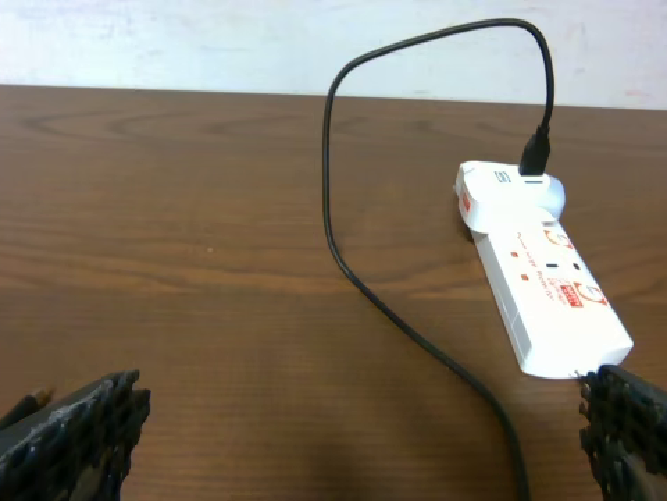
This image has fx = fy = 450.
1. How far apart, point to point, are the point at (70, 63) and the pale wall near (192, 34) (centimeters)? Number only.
15.8
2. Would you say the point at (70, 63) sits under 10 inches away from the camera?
No.
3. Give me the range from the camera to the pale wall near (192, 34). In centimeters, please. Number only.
52.6
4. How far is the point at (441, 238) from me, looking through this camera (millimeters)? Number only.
337
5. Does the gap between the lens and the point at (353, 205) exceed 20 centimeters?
Yes.
